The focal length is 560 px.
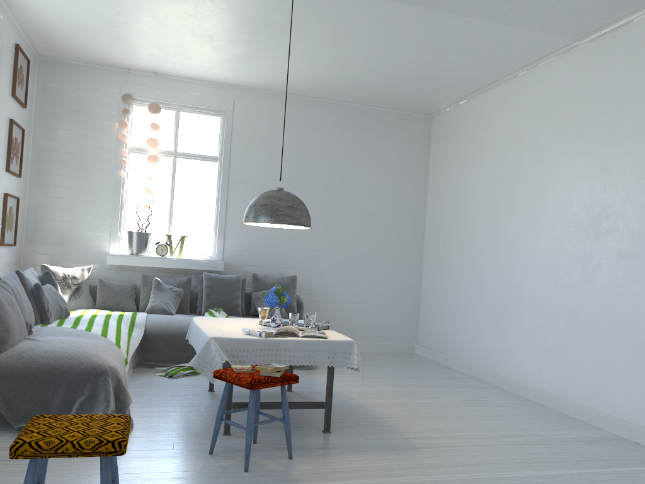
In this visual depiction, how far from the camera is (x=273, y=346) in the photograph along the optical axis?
4.12 metres

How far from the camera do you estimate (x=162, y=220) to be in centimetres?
764

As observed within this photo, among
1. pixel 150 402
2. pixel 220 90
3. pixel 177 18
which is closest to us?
pixel 150 402

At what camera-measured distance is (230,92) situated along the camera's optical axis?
7.81 m

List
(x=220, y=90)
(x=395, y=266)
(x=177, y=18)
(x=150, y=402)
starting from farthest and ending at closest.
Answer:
(x=395, y=266), (x=220, y=90), (x=177, y=18), (x=150, y=402)

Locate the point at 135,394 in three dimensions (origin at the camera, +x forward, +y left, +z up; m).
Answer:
(5.05, 1.69, -1.28)

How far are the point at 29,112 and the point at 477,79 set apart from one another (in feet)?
18.3

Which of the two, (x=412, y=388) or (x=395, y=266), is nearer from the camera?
(x=412, y=388)

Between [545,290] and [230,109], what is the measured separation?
4.75 meters

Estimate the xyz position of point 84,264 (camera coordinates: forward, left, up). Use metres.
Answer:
(7.29, 3.11, -0.16)

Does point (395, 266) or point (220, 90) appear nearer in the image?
point (220, 90)

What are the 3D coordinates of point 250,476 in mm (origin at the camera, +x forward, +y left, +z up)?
(3341, 431, -1343)

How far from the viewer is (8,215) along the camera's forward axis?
6.25 metres

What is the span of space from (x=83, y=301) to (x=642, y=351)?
5.93 metres

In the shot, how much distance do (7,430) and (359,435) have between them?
8.22 ft

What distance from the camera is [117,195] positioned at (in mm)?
7395

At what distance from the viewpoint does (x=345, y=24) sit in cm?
555

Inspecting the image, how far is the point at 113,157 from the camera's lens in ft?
24.2

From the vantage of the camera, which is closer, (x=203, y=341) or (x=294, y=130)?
(x=203, y=341)

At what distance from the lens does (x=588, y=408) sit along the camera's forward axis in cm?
512

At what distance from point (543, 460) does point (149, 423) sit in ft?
9.56

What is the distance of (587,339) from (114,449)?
4.48 m

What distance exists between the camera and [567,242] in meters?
5.56
